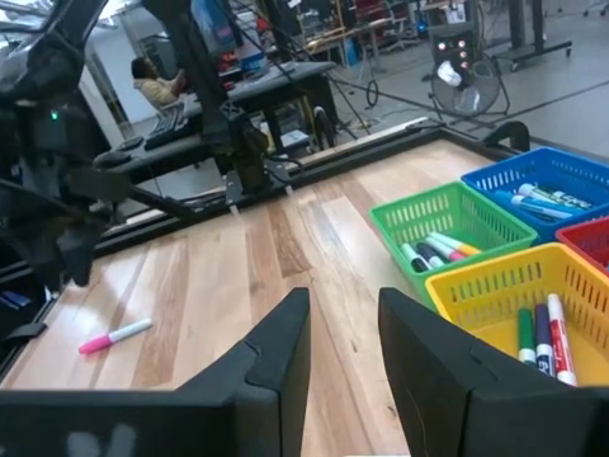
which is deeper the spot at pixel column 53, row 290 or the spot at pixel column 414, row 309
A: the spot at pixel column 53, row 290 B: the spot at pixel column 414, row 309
A
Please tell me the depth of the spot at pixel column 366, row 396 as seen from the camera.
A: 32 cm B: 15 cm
A
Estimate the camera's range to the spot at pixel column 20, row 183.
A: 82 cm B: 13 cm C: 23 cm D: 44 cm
D
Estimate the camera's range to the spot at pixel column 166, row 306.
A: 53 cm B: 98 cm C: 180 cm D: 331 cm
A
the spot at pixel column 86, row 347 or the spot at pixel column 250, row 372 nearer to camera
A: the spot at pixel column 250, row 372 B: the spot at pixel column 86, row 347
A
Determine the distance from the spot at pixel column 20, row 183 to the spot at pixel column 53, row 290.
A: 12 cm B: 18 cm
A
